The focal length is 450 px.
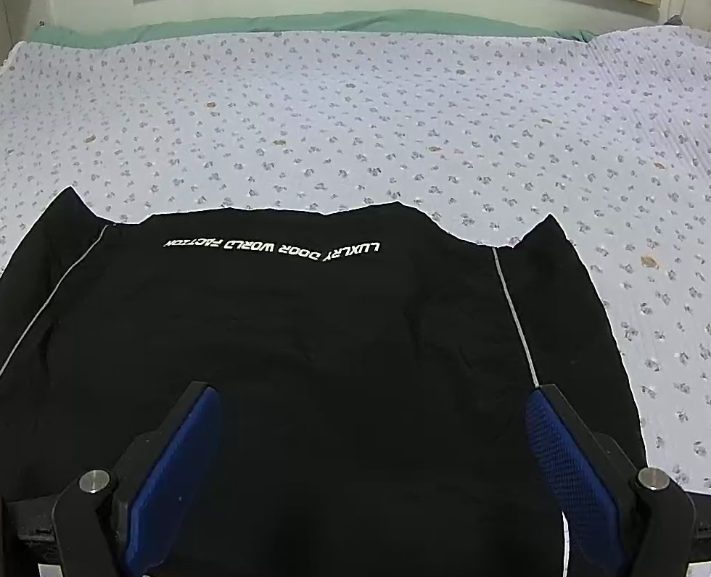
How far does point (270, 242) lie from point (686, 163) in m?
0.59

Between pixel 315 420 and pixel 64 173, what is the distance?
614mm

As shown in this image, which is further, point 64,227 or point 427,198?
point 427,198

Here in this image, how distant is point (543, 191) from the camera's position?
50.8cm

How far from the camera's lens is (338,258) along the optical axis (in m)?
0.31

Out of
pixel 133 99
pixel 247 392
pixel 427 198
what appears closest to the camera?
pixel 247 392

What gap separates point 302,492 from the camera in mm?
219

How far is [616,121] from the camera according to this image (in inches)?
23.58

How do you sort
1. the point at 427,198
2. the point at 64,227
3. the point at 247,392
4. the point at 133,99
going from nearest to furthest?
the point at 247,392 < the point at 64,227 < the point at 427,198 < the point at 133,99

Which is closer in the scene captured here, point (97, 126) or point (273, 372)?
point (273, 372)

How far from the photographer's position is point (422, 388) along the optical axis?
256 millimetres

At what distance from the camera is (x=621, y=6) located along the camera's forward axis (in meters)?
0.76

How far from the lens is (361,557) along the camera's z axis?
20.0cm

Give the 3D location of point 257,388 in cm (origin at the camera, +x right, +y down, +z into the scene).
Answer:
(-5.7, 5.9, 25.1)

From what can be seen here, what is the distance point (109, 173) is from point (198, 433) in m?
0.62

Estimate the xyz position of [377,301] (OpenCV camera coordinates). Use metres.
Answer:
(0.014, 0.009, 0.285)

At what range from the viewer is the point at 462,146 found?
1.925ft

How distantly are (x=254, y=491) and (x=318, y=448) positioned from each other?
4.4 cm

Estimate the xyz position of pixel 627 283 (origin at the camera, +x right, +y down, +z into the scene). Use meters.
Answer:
(0.276, -0.003, 0.392)

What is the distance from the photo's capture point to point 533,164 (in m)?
0.55

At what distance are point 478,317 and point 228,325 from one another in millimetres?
167

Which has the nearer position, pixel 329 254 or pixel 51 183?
pixel 329 254

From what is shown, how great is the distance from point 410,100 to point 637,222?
410mm
